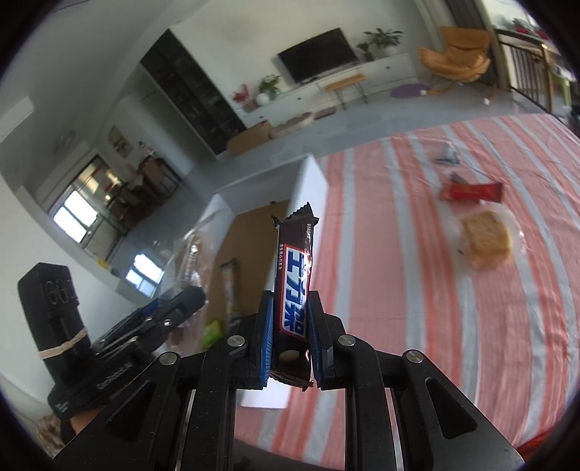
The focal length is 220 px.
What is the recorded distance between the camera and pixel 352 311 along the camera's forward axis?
1.010 ft

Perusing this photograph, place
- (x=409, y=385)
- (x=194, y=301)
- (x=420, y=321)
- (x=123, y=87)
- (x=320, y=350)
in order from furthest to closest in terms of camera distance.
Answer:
(x=123, y=87), (x=420, y=321), (x=194, y=301), (x=320, y=350), (x=409, y=385)

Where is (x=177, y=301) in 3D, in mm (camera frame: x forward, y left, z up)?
(149, 82, -46)

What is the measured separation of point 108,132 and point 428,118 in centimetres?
549.4

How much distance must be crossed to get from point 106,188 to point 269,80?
13.458 feet

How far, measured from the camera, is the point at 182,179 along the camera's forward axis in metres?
3.98

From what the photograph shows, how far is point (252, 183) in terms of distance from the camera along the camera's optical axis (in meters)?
0.56

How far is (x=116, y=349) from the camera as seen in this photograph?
97 mm

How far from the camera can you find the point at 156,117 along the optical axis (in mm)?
3400

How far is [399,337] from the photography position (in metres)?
0.25

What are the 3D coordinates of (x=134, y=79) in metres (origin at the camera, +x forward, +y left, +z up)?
(2.491, 2.722, 2.872)

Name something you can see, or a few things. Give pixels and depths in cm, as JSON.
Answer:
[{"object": "chocolate bar", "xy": [294, 290], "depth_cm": 10.4}, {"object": "striped tablecloth", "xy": [452, 290], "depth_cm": 24.0}]

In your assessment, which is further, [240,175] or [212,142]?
[212,142]

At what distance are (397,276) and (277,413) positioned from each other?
0.27 meters

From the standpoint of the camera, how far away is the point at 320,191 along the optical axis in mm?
489

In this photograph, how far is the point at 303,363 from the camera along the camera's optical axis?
3.55 inches

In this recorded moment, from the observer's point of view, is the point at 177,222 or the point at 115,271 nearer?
the point at 177,222

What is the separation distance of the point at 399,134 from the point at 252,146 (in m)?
2.60
